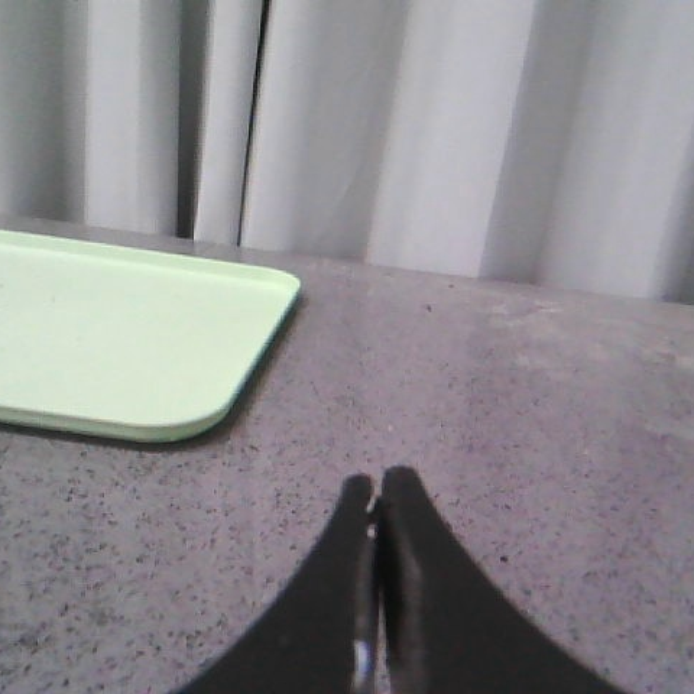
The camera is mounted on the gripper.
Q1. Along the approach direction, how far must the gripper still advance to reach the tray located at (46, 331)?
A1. 0.299 m or so.

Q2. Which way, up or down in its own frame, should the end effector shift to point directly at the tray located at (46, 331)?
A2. Shift down.

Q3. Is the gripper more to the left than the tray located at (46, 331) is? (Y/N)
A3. N

